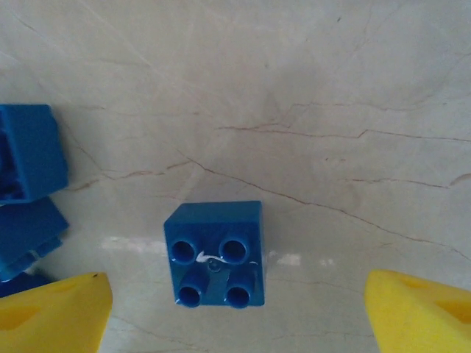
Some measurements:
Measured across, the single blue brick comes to 0.030 m.
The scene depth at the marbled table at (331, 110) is 0.096 m.
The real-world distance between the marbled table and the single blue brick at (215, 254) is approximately 0.061 m.
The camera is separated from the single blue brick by 0.095 m.
